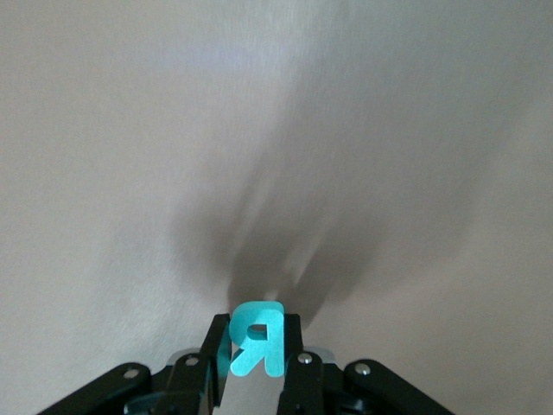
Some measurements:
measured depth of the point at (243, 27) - 14.3 cm.
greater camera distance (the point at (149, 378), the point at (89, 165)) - The point at (89, 165).
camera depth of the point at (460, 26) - 14.5 cm.
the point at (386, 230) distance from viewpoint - 16.1 cm.
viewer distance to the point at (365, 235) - 16.1 cm.
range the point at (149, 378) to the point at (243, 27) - 14.0 cm.
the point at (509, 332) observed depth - 17.3 cm.
